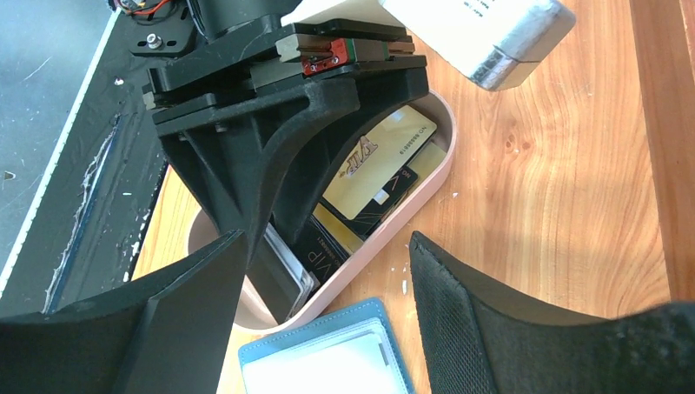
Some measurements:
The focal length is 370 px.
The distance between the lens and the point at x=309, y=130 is 13.0 cm.
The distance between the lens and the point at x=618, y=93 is 25.1 cm.
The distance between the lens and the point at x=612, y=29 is 26.6 cm.
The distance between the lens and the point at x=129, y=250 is 30.0 cm.
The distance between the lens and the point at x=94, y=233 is 31.1 cm.
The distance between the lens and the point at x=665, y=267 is 21.7 cm.
